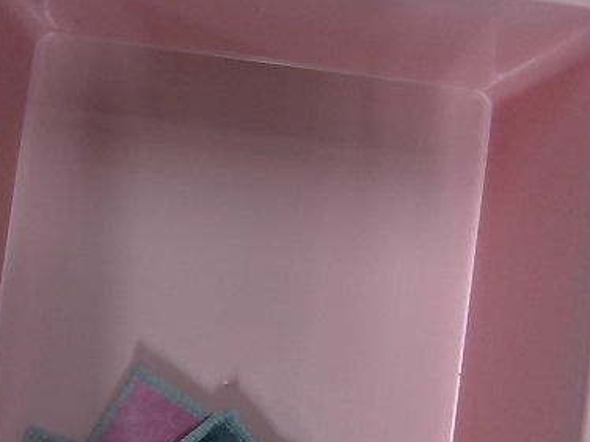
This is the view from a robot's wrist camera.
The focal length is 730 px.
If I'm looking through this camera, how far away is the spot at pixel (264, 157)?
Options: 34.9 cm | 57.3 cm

34.9 cm

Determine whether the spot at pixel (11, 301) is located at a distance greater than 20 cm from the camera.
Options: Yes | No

Yes

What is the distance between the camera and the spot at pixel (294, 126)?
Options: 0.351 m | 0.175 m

0.351 m

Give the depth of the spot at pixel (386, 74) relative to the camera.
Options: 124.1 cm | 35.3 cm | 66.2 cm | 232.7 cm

35.3 cm

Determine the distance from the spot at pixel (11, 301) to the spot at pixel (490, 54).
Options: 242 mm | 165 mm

242 mm

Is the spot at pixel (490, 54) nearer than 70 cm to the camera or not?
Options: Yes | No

Yes

